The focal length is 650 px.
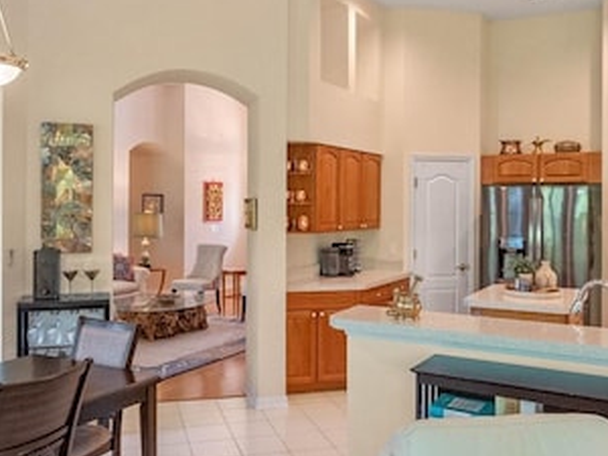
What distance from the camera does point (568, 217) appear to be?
22.2 ft

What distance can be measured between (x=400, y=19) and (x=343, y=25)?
102 cm

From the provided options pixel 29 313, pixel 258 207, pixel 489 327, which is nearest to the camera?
pixel 489 327

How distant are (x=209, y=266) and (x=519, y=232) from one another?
509cm

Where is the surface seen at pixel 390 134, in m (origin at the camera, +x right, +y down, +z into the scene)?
(0.92, -1.00, 7.04)

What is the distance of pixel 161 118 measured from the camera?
1147 cm

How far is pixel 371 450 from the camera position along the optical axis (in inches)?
126

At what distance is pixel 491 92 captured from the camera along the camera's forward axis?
7471 mm

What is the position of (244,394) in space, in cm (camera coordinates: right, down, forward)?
(-52, 142, 564)

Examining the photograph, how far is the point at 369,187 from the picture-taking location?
6.73 metres

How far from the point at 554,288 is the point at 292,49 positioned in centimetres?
288

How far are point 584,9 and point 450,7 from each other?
56.4 inches

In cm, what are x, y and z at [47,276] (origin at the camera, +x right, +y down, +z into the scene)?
(-180, 34, 456)

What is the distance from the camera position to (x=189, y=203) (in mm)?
11322

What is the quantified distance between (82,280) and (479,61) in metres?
4.80

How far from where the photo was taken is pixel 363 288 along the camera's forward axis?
18.8 feet

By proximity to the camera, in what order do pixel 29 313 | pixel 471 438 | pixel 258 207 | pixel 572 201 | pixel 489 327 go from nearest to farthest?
pixel 471 438
pixel 489 327
pixel 29 313
pixel 258 207
pixel 572 201

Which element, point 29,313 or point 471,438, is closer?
point 471,438

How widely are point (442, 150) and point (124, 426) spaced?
4305 millimetres

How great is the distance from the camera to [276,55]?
5324 mm

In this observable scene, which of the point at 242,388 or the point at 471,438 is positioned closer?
the point at 471,438

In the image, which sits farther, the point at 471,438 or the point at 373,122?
the point at 373,122

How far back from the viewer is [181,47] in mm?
5094
